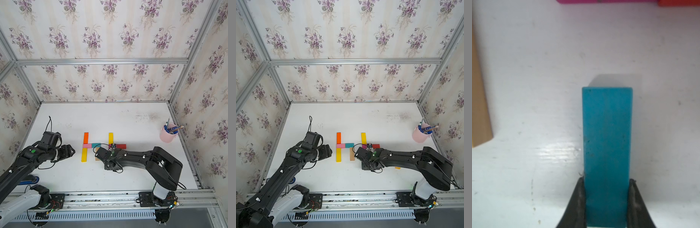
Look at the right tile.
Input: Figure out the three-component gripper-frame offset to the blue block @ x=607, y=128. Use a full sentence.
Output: Measured from the fingertips in the gripper frame, the blue block @ x=607, y=128 lies 0.4 cm left, 4.7 cm up and 0.1 cm forward.
